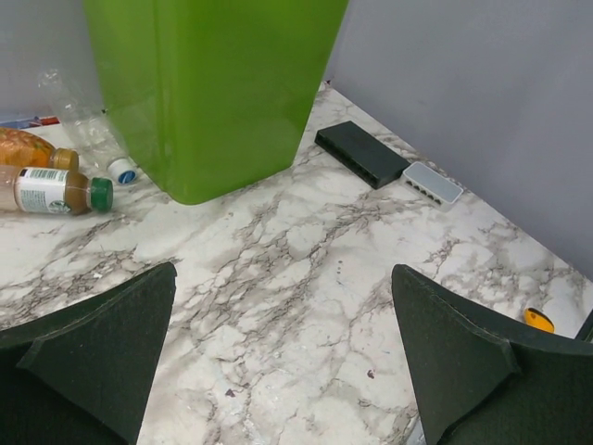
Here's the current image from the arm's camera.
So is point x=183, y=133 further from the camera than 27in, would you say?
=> nope
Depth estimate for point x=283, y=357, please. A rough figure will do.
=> approx. 39cm
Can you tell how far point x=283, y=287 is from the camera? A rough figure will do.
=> approx. 45cm
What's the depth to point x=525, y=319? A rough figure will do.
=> approx. 49cm
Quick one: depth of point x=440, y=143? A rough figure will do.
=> approx. 77cm
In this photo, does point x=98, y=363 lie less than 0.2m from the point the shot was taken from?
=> yep
